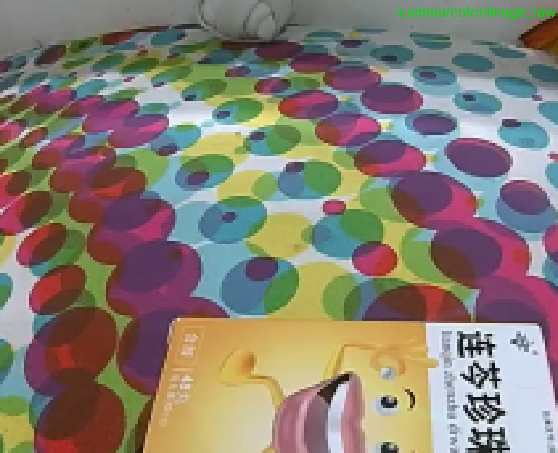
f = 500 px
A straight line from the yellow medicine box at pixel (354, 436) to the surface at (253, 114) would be 17.8 centimetres long.
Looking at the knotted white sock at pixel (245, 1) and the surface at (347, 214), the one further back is the knotted white sock at pixel (245, 1).
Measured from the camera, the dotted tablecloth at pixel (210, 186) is 19.7 centimetres away.
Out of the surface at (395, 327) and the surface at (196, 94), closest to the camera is the surface at (395, 327).
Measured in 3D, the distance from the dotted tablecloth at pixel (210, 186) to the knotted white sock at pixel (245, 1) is 13.9 centimetres.
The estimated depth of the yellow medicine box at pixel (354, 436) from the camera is 8.6 centimetres.
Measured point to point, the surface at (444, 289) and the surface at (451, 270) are 0.8 centimetres apart.
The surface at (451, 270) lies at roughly 15.2 centimetres from the camera.
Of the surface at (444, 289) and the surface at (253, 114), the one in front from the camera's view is the surface at (444, 289).
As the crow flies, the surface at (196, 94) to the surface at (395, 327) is 19.4 centimetres.
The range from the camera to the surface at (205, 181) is 20.0 centimetres.
